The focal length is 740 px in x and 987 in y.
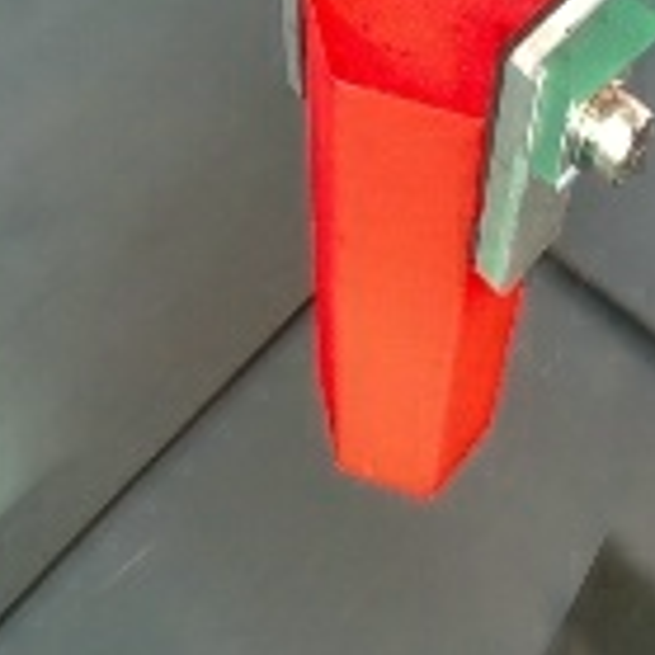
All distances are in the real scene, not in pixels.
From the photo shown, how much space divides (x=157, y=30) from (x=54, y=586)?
0.231m

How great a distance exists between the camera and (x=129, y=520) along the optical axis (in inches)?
16.08

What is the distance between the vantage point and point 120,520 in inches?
16.10

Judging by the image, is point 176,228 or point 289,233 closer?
point 176,228

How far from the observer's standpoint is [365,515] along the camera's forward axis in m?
0.400

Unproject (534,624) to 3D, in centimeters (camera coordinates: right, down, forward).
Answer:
(10.4, 11.1, 36.7)

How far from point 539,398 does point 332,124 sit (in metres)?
0.330

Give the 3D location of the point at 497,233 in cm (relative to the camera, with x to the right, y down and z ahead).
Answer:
(2.8, -1.2, 12.0)

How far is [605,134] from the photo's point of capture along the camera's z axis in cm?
10.1

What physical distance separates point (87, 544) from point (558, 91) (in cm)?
36.0

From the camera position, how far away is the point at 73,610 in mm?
387

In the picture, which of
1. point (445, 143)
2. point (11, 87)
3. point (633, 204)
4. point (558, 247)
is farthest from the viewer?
point (558, 247)

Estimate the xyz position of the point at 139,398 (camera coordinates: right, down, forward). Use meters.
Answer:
(-0.103, 0.029, 0.412)

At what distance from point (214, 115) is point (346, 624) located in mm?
225

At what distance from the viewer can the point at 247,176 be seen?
0.441m

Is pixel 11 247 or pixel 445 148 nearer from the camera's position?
pixel 445 148

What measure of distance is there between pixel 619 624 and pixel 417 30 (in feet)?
0.942

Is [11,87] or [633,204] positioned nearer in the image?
[11,87]

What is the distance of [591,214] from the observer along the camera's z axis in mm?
450

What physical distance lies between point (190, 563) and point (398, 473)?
240mm

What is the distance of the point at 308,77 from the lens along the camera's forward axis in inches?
5.69

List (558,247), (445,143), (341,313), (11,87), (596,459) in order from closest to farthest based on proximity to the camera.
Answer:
1. (445,143)
2. (341,313)
3. (11,87)
4. (596,459)
5. (558,247)

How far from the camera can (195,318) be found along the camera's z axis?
0.427 m
